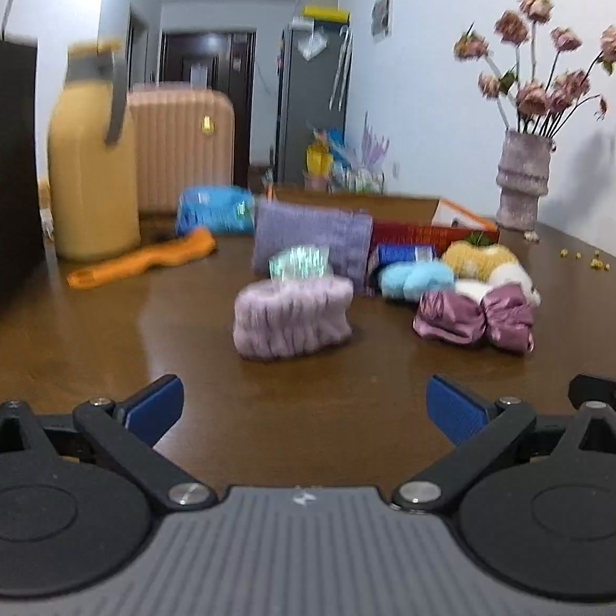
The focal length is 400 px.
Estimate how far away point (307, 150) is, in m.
3.188
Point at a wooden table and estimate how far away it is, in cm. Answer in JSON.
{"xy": [43, 351], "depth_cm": 29.1}
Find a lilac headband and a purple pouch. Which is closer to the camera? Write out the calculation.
Lilac headband: at (292, 317), depth ≈ 30.8 cm
Purple pouch: at (310, 241), depth ≈ 44.1 cm
Comparison: 30.8 < 44.1
Closer: lilac headband
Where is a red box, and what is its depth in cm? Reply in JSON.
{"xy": [419, 235], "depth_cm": 50.6}
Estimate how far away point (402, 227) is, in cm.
50.0
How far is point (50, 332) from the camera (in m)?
0.322
